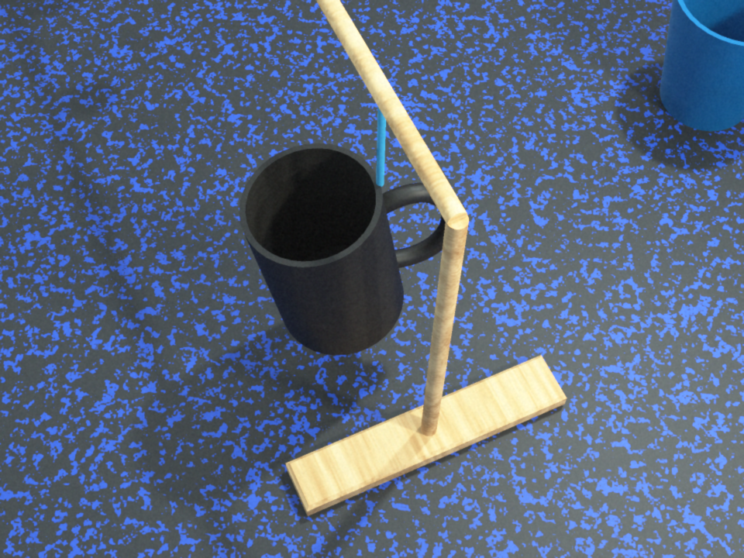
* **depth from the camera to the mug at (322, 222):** 60.6 cm
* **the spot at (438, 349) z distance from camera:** 53.2 cm
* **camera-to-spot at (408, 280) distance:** 68.9 cm
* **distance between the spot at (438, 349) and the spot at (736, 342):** 23.1 cm
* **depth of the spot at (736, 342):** 66.9 cm
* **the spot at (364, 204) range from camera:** 57.8 cm
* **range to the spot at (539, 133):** 74.6 cm
